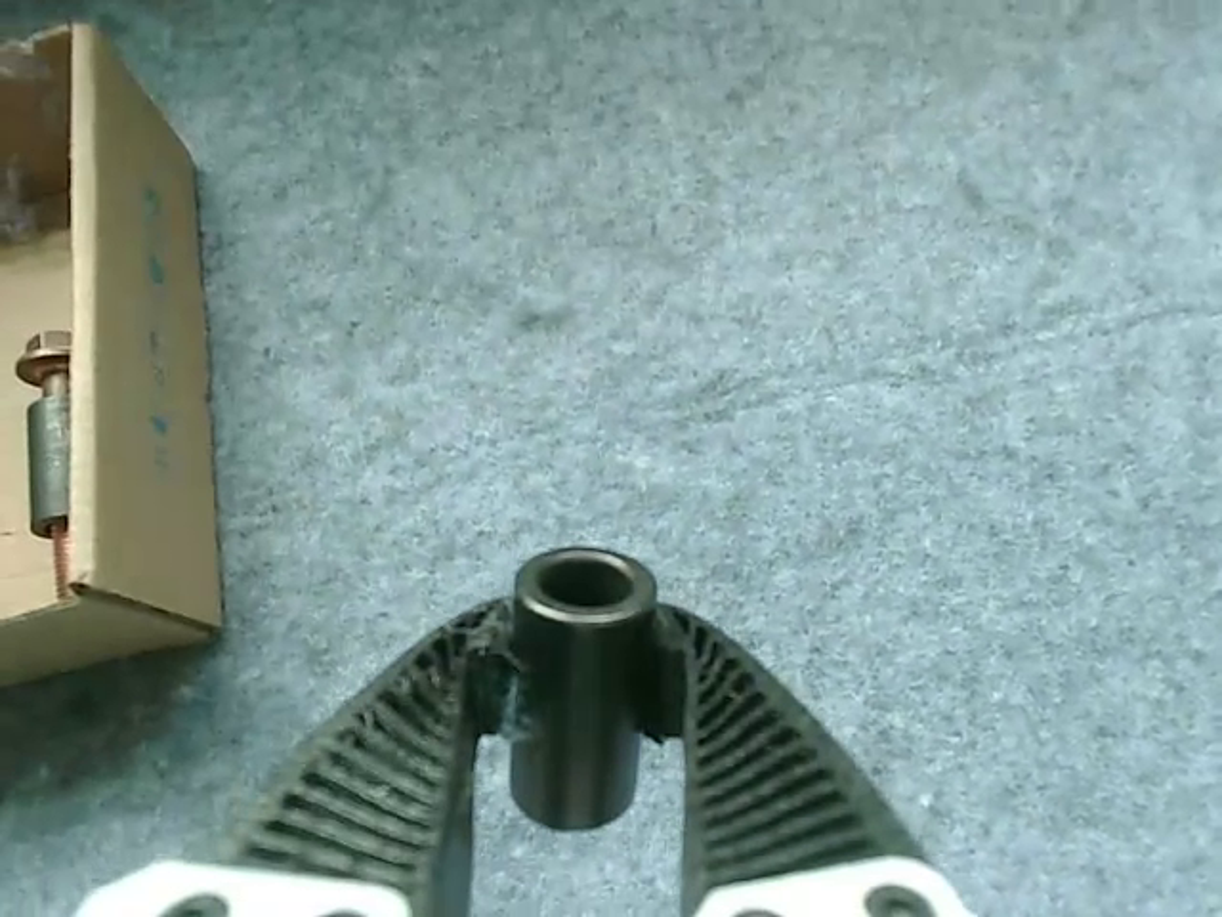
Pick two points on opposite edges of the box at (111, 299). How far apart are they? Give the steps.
True size ≈ 15.7 cm
Edges: (111, 46), (111, 658)
Apparent size = 658 − 46 = 612 px
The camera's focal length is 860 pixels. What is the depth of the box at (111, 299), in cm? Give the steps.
Distance from the camera = focal length × true size / apparent size = 860 × 15.7 / 612 = 22.1 cm
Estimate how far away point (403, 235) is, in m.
0.25
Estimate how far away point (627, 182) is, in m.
0.25
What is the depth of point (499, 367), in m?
0.23
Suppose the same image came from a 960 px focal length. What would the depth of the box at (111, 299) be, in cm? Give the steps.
Distance from the camera = focal length × true size / apparent size = 960 × 15.7 / 612 = 24.6 cm
